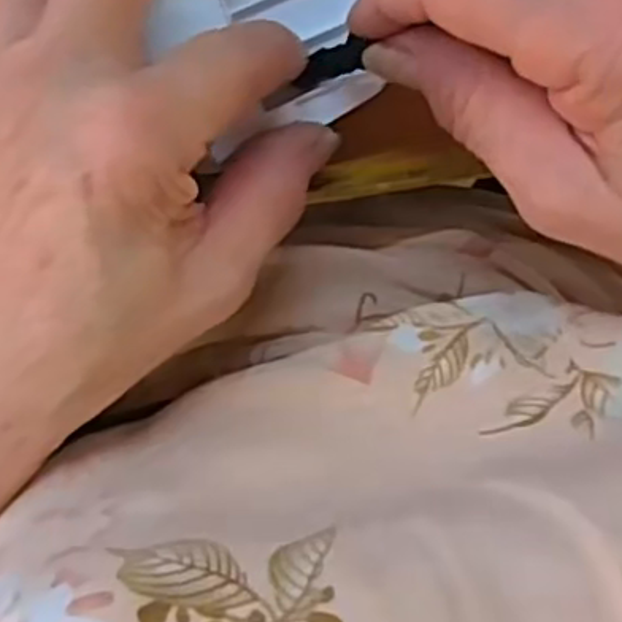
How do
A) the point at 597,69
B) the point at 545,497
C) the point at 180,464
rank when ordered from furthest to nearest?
the point at 180,464 → the point at 545,497 → the point at 597,69

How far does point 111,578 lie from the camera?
185mm

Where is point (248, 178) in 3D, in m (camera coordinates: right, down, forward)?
(-0.016, -0.034, 0.231)

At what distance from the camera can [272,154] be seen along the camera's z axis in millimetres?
237

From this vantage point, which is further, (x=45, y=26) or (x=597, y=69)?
(x=45, y=26)

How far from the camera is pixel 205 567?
0.615 ft

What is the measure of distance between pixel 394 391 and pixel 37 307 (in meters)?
0.10

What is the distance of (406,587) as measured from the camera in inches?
7.10

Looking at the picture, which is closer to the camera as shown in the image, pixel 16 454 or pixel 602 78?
pixel 602 78

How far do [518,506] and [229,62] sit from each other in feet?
0.37

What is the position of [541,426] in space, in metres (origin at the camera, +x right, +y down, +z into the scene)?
(0.052, 0.026, 0.231)

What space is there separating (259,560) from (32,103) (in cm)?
10.6

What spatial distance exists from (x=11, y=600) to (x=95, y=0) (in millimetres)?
128

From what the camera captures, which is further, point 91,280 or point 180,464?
point 180,464

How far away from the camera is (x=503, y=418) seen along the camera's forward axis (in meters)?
0.24

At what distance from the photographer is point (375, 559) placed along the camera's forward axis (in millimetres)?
188

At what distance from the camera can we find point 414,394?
248 millimetres

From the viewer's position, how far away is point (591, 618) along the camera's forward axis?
172mm

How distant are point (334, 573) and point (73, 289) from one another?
7.7cm

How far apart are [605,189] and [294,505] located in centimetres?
9.3

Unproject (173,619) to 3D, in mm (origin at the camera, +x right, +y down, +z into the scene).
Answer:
(-26, 56, 176)

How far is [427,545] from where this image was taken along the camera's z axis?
19.0cm

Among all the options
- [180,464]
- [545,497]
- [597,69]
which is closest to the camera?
[597,69]
